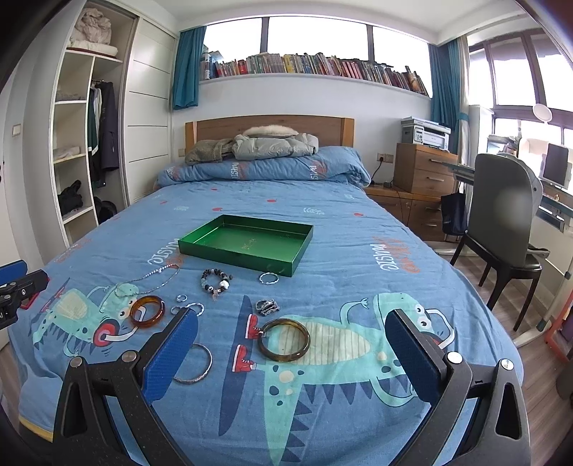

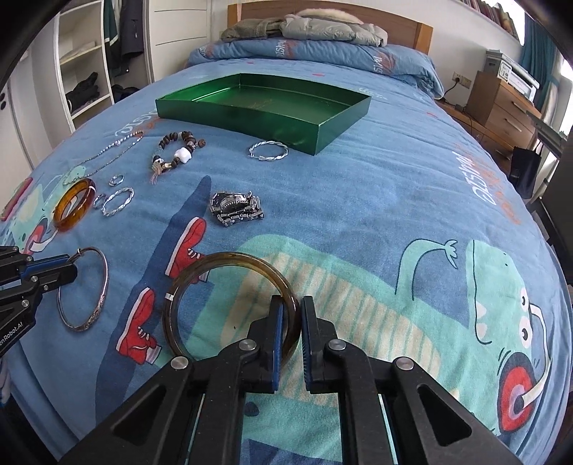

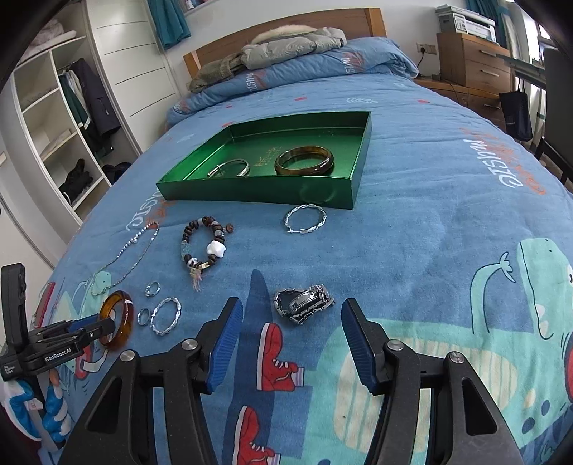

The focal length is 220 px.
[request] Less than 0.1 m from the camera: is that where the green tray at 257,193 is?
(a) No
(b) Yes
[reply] a
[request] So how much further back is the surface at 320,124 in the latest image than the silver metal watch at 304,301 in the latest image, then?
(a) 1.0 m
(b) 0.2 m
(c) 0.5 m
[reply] b
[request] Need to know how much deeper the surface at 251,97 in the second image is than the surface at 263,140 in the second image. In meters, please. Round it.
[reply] 0.1 m.
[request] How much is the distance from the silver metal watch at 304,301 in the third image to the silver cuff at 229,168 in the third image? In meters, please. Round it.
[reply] 0.3 m.
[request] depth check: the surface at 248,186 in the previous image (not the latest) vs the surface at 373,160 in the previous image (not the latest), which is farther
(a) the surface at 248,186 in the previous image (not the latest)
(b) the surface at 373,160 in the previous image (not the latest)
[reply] b
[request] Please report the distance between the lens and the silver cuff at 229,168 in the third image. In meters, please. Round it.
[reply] 0.3 m.
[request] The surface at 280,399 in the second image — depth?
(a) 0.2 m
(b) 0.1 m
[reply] b
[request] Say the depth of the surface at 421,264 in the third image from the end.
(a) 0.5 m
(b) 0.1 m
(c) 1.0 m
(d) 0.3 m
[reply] a
